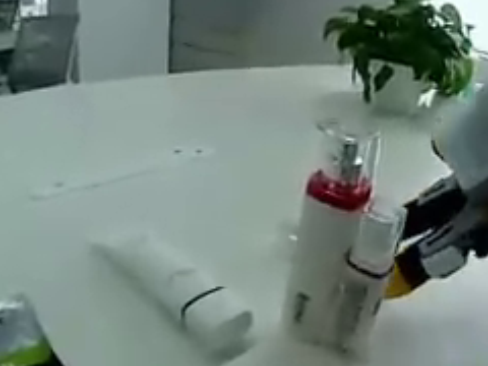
To start with the rightmost of the two items in the image, which should the arm pick up, the white tube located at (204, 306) or the potted plant?
[1] the white tube
[2] the potted plant
2
In a frame centered on the white tube with image x pointing right, is the x coordinate of the potted plant positive or negative?
[1] positive
[2] negative
1
Imagine walking toward the camera from a point far beyond both objects along its line of sight. Which would you reach first, the tall bottle located at (338, 188) or the potted plant?
[1] the tall bottle
[2] the potted plant
2
In photo terms, if a rope tied to the smaller white bottle located at (367, 271) is pulled leftwards, does the smaller white bottle located at (367, 271) move away from the centre or toward the centre?
[1] toward the centre
[2] away from the centre
1
